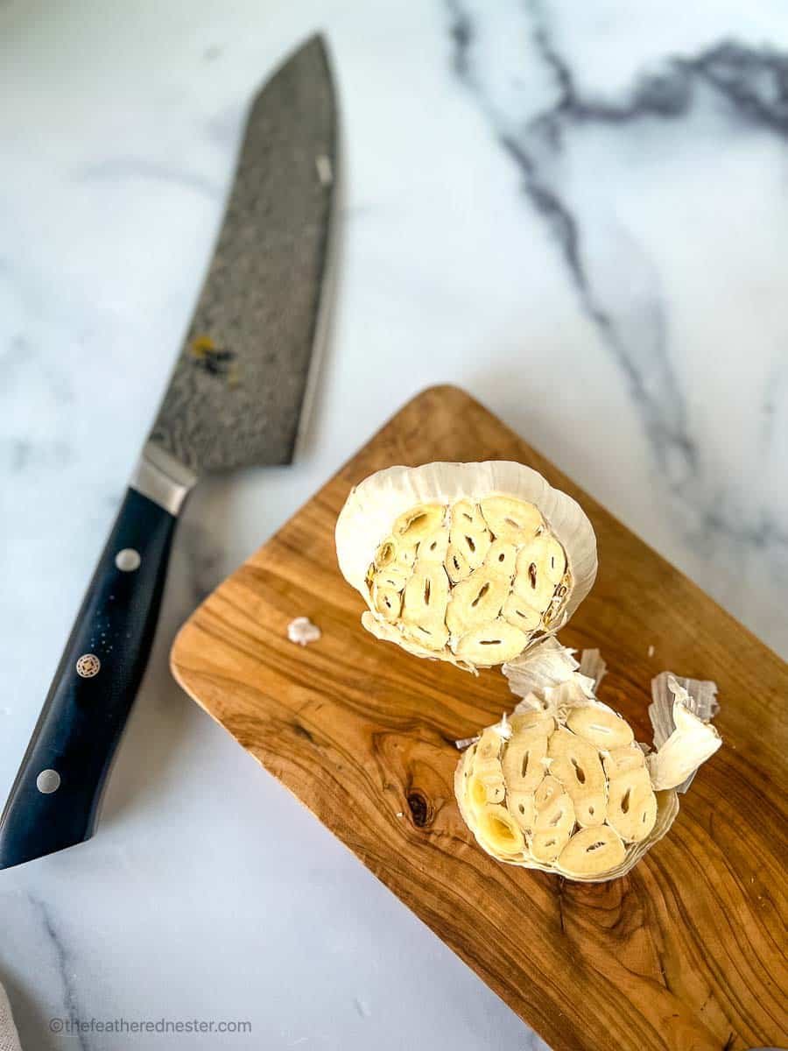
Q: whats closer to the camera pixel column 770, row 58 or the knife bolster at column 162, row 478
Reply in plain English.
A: Comparing pixel column 770, row 58 with the knife bolster at column 162, row 478, the nearer to the camera is the knife bolster at column 162, row 478.
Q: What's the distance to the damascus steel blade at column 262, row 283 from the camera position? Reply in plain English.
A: In camera coordinates, the damascus steel blade at column 262, row 283 has a depth of 19.7 in.
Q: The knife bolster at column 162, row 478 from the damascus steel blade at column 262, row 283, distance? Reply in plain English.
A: Straight-line distance, the knife bolster at column 162, row 478 to the damascus steel blade at column 262, row 283: 3.1 in.
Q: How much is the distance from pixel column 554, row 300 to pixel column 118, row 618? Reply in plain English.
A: The distance from pixel column 554, row 300 to pixel column 118, row 618 is 7.6 in.
